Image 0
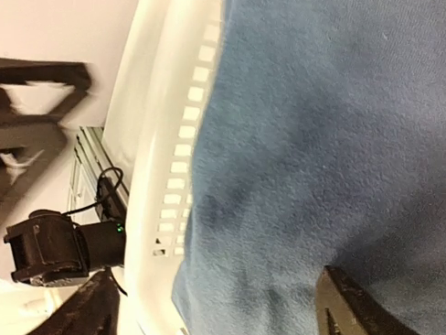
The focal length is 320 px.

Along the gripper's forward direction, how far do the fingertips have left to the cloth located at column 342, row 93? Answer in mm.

30mm

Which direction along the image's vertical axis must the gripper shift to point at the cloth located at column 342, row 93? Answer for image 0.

up

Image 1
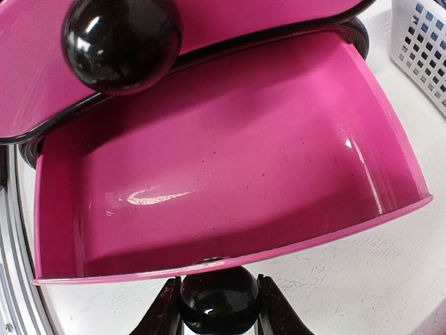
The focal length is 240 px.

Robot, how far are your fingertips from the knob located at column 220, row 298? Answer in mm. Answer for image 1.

22mm

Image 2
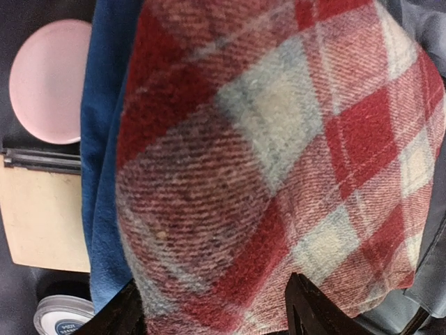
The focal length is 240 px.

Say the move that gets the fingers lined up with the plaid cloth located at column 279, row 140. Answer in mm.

right by 21mm, then up by 60mm

